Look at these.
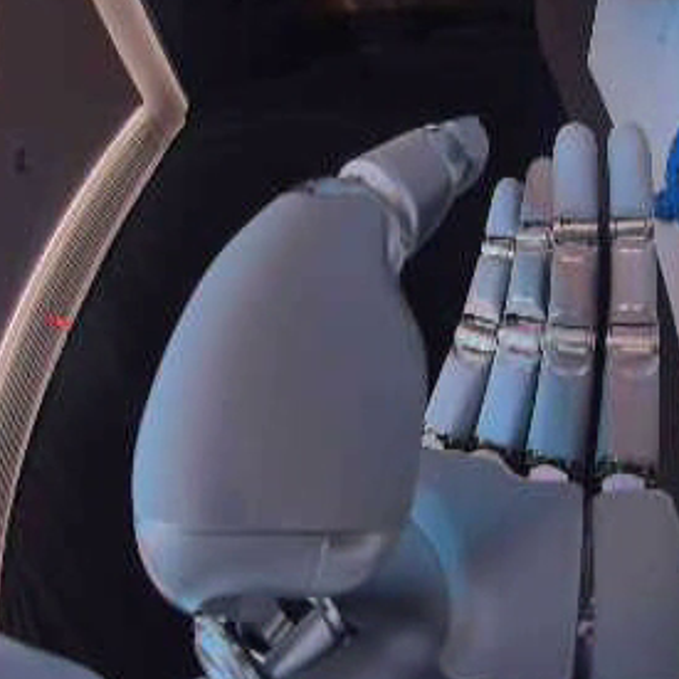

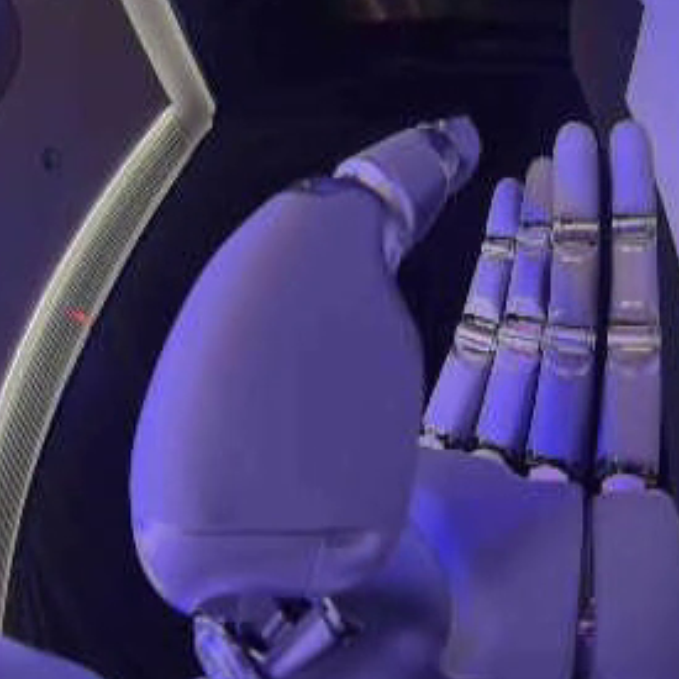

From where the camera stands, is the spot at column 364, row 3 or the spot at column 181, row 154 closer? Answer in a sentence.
Pretty sure it's the spot at column 364, row 3.
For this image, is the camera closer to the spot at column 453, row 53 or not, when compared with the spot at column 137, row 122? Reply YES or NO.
YES
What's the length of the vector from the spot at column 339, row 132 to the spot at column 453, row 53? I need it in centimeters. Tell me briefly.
About 45.2 centimetres apart.
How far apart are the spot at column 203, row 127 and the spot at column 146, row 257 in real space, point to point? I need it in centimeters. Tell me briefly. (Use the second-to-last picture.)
approx 47.1 centimetres
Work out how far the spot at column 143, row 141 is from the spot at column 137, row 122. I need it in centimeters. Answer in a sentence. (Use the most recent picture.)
I get 6.7 centimetres.
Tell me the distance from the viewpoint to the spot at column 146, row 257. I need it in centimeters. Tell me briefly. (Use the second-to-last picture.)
Around 109.4 centimetres.
